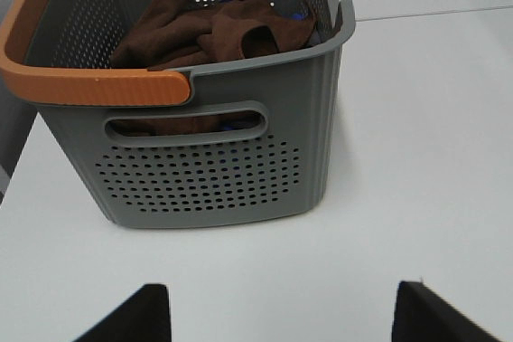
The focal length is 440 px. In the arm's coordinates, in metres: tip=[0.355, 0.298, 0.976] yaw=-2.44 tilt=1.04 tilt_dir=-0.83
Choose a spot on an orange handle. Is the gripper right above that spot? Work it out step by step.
Orange handle: pixel (82, 86)
Spot straight below the gripper: below the picture
Gap right in the picture ≈ -0.134 m
Gap up in the picture ≈ 0.193 m
Picture right, in the arm's axes = (cos(yaw), sin(yaw)) = (cos(-2.44), sin(-2.44)) = (-0.764, -0.645)
Picture up, in the arm's axes = (-sin(yaw), cos(yaw)) = (0.645, -0.764)
Move = gap right × picture right + gap up × picture up = -0.134 × (-0.764, -0.645) + 0.193 × (0.645, -0.764) = (0.227, -0.061) m
Target = tip + move = (0.355, 0.298) + (0.227, -0.061) = (0.582, 0.237) m
Distance to move = √(0.227² + (-0.061)²) = 0.235 m
Lined up (within 0.02 m)? 0.235 ≥ 0.02, so no
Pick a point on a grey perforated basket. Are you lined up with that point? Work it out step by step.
Grey perforated basket: pixel (209, 172)
Spot straight below the gripper: below the picture
Gap right in the picture ≈ -0.065 m
Gap up in the picture ≈ 0.202 m
Picture right, in the arm's axes = (cos(yaw), sin(yaw)) = (cos(-2.44), sin(-2.44)) = (-0.764, -0.645)
Picture up, in the arm's axes = (-sin(yaw), cos(yaw)) = (0.645, -0.764)
Move = gap right × picture right + gap up × picture up = -0.065 × (-0.764, -0.645) + 0.202 × (0.645, -0.764) = (0.180, -0.112) m
Target = tip + move = (0.355, 0.298) + (0.180, -0.112) = (0.535, 0.186) m
Distance to move = √(0.180² + (-0.112)²) = 0.212 m
Lined up (within 0.02 m)? 0.212 ≥ 0.02, so no
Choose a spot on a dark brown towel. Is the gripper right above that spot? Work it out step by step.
Dark brown towel: pixel (209, 37)
Spot straight below the gripper: below the picture
Gap right in the picture ≈ -0.070 m
Gap up in the picture ≈ 0.328 m
Picture right, in the arm's axes = (cos(yaw), sin(yaw)) = (cos(-2.44), sin(-2.44)) = (-0.764, -0.645)
Picture up, in the arm's axes = (-sin(yaw), cos(yaw)) = (0.645, -0.764)
Move = gap right × picture right + gap up × picture up = -0.070 × (-0.764, -0.645) + 0.328 × (0.645, -0.764) = (0.265, -0.205) m
Target = tip + move = (0.355, 0.298) + (0.265, -0.205) = (0.620, 0.093) m
Distance to move = √(0.265² + (-0.205)²) = 0.335 m
Lined up (within 0.02 m)? 0.335 ≥ 0.02, so no
